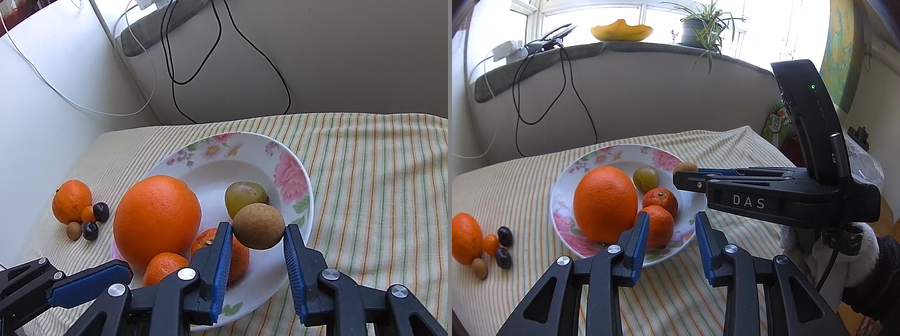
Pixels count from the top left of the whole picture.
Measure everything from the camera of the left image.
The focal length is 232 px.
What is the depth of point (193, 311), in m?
0.063
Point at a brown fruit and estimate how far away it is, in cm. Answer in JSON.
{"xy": [259, 226], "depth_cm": 11.1}
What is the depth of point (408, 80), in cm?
32.8
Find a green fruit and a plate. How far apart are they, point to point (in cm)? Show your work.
Green fruit: pixel (245, 196), depth ≈ 16.9 cm
Plate: pixel (294, 175), depth ≈ 16.7 cm
Offset across the image ≈ 3.9 cm
Depth offset = 16.9 - 16.7 = 0.2 cm
Total distance = √(offset across the image² + depth offset²) = √(3.9² + 0.2²) = 3.9 cm
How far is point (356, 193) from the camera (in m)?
0.172
